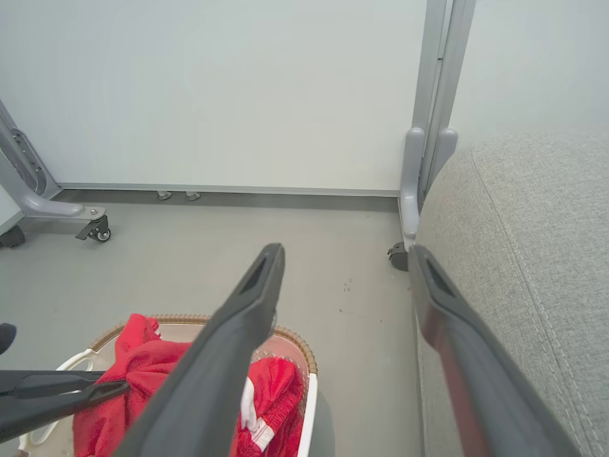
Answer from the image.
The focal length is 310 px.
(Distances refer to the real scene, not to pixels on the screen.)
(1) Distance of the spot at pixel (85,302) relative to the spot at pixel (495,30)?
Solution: 942 millimeters
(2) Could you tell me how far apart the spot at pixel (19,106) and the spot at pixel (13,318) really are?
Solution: 486 millimeters
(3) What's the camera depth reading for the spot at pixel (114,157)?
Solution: 813 millimeters
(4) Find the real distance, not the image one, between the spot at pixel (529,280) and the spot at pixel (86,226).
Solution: 894 millimeters
